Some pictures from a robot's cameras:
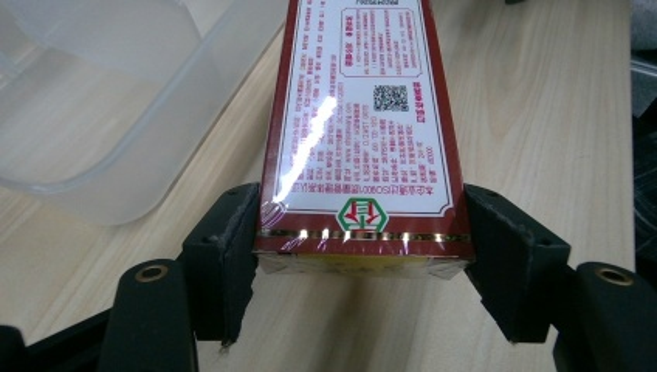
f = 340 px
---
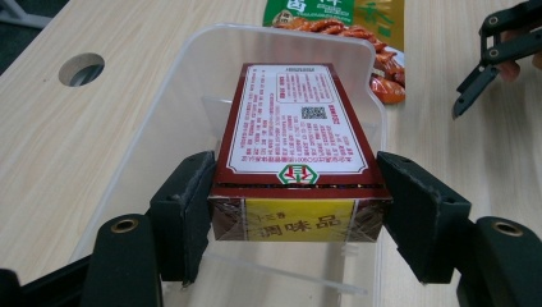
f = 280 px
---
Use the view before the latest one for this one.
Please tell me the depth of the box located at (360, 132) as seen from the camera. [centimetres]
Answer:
Around 9.8cm.
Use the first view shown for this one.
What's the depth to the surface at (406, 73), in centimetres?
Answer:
Maybe 11.2cm.
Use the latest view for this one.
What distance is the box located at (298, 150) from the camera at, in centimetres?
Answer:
The depth is 9.9cm.
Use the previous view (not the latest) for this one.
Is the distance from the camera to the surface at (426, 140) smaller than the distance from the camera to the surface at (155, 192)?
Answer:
Yes.
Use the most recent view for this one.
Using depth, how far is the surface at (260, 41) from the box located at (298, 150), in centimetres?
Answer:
approx 12.1cm
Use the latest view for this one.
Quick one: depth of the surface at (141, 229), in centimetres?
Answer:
I'd say 6.5cm.
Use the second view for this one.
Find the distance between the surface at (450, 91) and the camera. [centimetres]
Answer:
It's 27.4cm away.
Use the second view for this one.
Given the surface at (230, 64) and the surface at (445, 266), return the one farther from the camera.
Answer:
The surface at (230, 64) is more distant.
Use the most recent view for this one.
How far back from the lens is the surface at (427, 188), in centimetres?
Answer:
About 7.2cm.
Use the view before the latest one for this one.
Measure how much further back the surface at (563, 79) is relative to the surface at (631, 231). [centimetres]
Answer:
That's about 4.5cm.
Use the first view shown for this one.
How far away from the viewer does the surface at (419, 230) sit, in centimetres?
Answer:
That's 8.6cm.
